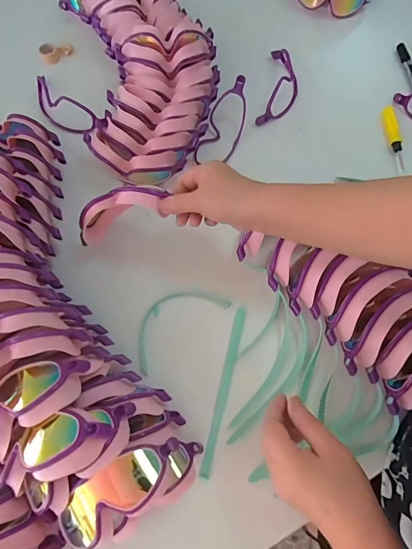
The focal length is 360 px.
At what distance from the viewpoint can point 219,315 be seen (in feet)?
1.664

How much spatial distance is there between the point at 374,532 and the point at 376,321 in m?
0.235

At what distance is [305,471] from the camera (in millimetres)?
305

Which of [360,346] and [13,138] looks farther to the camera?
[13,138]

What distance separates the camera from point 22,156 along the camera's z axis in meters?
0.508

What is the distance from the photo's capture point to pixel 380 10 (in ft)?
2.241

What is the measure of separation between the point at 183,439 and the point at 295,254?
0.928ft

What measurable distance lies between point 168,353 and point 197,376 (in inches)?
1.97

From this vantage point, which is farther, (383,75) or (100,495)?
(383,75)

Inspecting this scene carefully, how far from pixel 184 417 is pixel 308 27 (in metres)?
0.754

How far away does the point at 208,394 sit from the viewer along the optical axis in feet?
1.542

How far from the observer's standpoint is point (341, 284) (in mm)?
454

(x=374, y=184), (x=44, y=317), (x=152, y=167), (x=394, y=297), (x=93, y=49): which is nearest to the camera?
(x=374, y=184)

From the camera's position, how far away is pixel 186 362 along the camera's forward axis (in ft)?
1.592

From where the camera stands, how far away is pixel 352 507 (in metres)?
0.288

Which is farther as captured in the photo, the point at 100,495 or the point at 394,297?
the point at 394,297

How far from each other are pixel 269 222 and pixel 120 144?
0.269 m

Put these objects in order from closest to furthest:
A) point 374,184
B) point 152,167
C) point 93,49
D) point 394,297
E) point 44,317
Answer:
1. point 374,184
2. point 44,317
3. point 394,297
4. point 152,167
5. point 93,49

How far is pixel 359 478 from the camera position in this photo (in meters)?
0.301

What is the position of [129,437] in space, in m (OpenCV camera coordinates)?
(-0.083, 0.178, 0.388)

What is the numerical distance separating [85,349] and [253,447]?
233 millimetres

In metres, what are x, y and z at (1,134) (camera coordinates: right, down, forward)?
(-0.306, -0.210, 0.535)

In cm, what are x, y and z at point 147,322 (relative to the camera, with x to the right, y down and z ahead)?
(-8.1, 6.6, 49.3)
